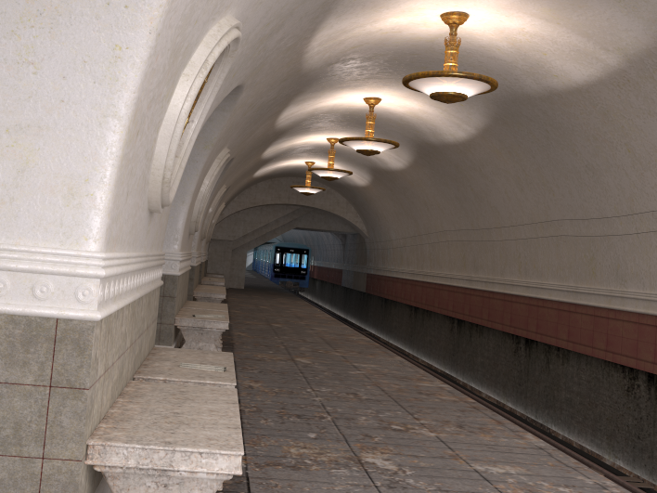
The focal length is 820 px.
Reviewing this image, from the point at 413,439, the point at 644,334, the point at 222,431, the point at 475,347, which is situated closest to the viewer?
the point at 222,431

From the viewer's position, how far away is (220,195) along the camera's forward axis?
1630 centimetres

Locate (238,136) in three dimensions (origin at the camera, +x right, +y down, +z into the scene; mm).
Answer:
(-1246, -1524, 11346)

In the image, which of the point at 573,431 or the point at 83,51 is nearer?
the point at 83,51

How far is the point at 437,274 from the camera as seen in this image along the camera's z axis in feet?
64.4

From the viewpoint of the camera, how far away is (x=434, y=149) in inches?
620

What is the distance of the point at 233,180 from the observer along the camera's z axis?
61.4 ft

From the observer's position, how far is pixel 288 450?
18.1ft

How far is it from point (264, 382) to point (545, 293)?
6385 millimetres

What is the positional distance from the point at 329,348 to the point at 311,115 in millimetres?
4620

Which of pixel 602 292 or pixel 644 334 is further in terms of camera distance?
pixel 602 292

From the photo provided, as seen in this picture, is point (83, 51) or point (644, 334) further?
point (644, 334)

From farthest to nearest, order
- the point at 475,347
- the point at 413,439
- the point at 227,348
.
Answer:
1. the point at 475,347
2. the point at 227,348
3. the point at 413,439

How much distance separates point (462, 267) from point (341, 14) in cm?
1059

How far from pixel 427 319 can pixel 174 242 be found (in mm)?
12538

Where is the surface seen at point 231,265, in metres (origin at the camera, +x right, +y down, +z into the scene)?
(-3.55, 0.71, 30.00)

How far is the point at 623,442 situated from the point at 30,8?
9732 mm

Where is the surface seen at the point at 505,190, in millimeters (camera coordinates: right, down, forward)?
(2988, -951, 14125)

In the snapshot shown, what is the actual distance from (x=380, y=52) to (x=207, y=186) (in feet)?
9.09

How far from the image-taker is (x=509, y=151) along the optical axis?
507 inches

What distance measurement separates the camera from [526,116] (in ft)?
37.3

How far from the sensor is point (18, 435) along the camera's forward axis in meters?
3.06

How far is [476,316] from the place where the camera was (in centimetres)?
1660
